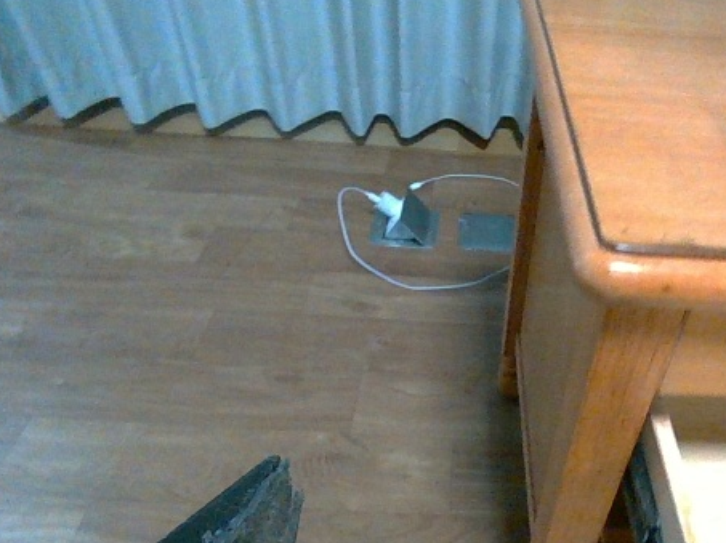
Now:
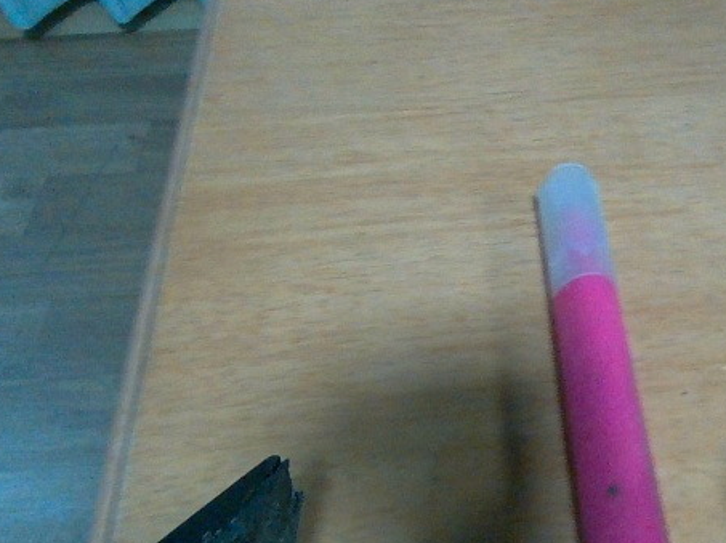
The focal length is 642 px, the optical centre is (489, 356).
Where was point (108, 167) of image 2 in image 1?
[265, 224]
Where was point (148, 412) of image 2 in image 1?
[580, 150]
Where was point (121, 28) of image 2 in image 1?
[281, 133]
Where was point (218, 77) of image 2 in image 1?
[556, 64]
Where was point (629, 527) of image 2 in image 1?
out of view
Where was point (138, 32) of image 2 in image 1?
[294, 138]
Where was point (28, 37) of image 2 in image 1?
[210, 133]
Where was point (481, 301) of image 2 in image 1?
[715, 140]
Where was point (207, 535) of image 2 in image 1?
on the gripper
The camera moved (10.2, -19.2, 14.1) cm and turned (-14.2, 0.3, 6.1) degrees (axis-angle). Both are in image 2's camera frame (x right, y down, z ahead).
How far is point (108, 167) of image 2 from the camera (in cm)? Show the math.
In image 1: (265, 224)
Lens distortion: small
Corrected for the turn = (265, 224) rotated by (14.2, -0.3, -6.1) degrees = (220, 73)
Shift in x = 220 − 108 = 112 px
Pixels from centre = 220 − 489 = -269 px
Depth = (focal length × move right − pixels from centre × move ahead) / shift = (642 × 10.2 − (-269) × 14.1) / 112 = (6548.4 − (-3792.9)) / 112 = 10341.3 / 112 = 92.3 cm
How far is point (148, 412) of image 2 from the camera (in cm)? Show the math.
In image 1: (580, 150)
Lens distortion: small
Corrected for the turn = (580, 150) rotated by (14.2, -0.3, -6.1) degrees = (553, -54)
Shift in y = -54 − 412 = -466 px
Pixels from centre = -54 − 356 = -410 px
Depth = (focal length × move down − pixels from centre × move ahead) / shift = (642 × (-19.2) − (-410) × 14.1) / (-466) = (-12326.4 − (-5781)) / (-466) = -6545.4 / (-466) = 14.0 cm
